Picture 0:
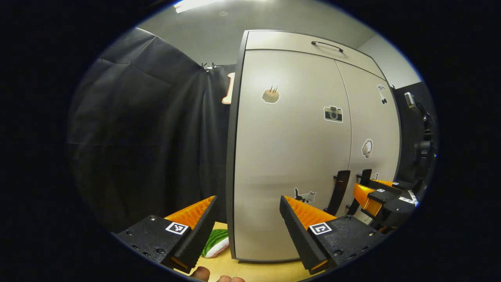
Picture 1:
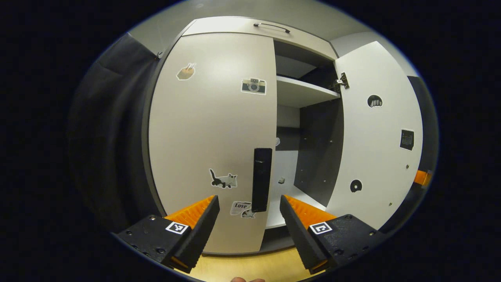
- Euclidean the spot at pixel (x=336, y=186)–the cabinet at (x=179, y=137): 46.0 cm.
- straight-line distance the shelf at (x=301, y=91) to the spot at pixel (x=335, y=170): 30.8 cm.
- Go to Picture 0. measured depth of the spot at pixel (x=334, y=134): 21.8 cm.
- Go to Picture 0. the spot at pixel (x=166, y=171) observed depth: 53.6 cm.
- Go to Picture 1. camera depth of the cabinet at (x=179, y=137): 19.9 cm.
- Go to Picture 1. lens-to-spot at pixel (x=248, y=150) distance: 22.5 cm.
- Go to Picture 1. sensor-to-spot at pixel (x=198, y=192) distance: 21.4 cm.
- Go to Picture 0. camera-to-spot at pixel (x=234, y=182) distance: 24.1 cm.
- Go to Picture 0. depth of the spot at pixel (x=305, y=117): 22.7 cm.
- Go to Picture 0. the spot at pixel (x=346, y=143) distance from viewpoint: 21.3 cm.
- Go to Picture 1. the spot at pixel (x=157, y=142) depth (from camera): 18.9 cm.
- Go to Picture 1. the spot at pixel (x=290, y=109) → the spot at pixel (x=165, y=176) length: 56.0 cm.
